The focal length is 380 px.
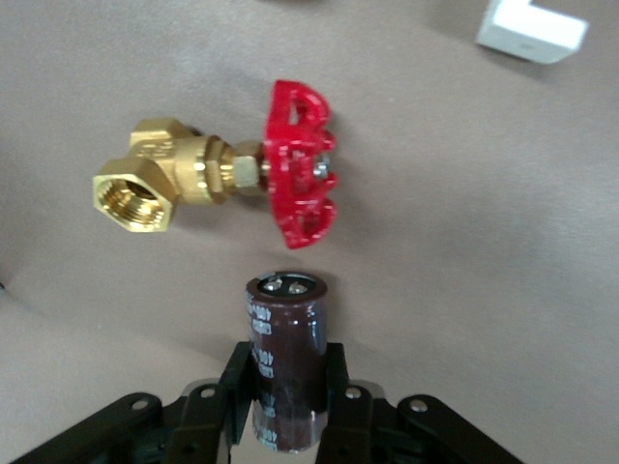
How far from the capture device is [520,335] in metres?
0.160

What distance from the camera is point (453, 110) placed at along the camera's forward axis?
0.136 meters

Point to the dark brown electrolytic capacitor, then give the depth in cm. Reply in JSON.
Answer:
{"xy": [283, 319], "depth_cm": 12.8}

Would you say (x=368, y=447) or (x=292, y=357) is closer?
(x=368, y=447)

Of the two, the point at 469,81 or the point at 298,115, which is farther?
the point at 469,81

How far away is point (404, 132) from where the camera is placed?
0.458 ft

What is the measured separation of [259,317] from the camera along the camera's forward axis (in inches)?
5.13

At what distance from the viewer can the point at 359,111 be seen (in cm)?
13.8

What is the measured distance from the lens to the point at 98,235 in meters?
0.158

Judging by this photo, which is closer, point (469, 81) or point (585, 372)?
point (469, 81)

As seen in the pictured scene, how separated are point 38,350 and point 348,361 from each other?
146mm

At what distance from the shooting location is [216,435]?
0.090 metres

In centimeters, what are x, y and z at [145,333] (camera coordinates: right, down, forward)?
(-7.6, 4.4, 17.0)

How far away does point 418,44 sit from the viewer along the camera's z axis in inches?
5.16

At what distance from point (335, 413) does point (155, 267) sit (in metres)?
0.099

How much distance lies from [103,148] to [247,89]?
0.062 m

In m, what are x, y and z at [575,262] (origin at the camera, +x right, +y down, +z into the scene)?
(0.106, 0.011, 0.150)

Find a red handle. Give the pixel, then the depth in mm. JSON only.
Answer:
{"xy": [283, 166], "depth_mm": 98}
